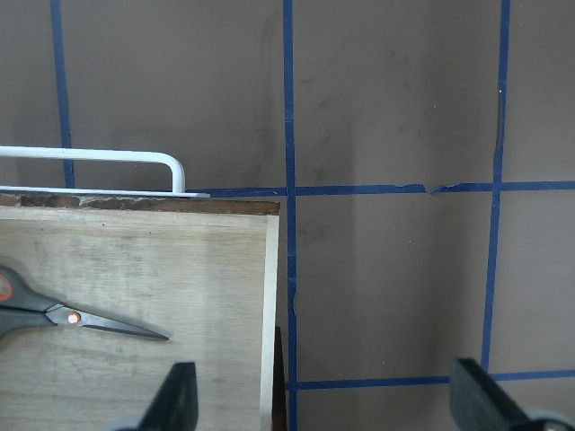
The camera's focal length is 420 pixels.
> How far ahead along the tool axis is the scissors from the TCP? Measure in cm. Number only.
18.5
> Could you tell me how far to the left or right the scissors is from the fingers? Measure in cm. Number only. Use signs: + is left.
23.7
